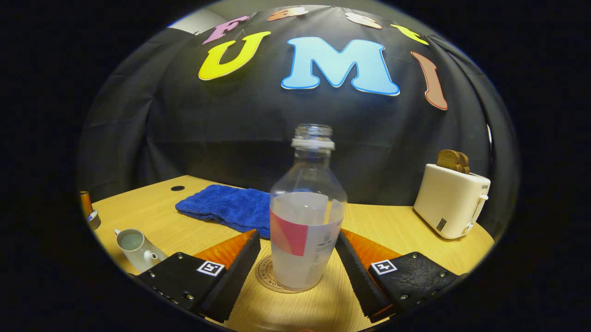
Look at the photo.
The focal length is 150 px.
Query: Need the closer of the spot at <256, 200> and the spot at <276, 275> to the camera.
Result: the spot at <276, 275>
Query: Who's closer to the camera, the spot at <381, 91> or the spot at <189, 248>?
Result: the spot at <189, 248>
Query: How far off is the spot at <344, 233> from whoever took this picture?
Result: 129 mm
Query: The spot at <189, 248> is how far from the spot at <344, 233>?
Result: 234 mm
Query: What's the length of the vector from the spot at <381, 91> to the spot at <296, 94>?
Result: 250 mm
